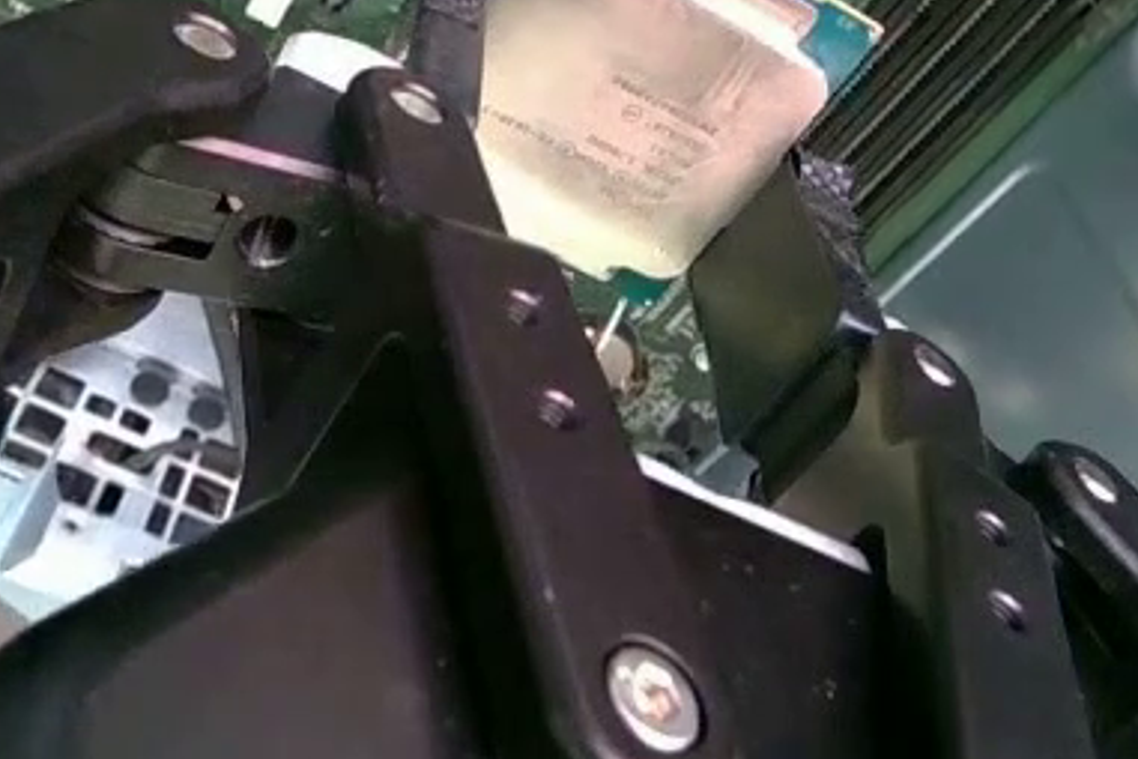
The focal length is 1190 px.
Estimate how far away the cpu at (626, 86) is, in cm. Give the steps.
True size ≈ 4.2 cm
Edge pixels: (484, 5), (769, 169)
Apparent size = √((769 - 484)² + (169 - 5)²) = 329 px
Distance from the camera = focal length × true size / apparent size = 1190 × 4.2 / 329 = 15.2 cm
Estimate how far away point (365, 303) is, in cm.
9.4
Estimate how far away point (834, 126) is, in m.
0.250
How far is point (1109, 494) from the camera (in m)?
0.112
